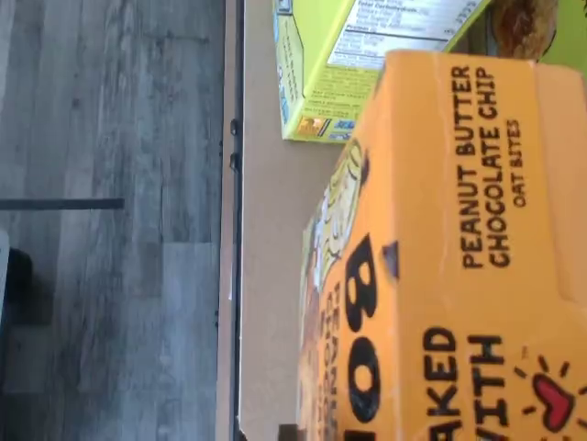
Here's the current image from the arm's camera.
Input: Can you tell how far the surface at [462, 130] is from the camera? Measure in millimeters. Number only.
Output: 117
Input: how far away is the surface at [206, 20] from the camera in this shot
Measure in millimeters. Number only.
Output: 1123
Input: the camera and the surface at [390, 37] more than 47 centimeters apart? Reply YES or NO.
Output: NO
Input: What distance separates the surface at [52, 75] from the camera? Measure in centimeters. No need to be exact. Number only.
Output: 104
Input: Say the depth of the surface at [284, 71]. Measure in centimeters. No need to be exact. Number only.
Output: 26
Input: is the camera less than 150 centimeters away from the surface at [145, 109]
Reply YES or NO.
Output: YES
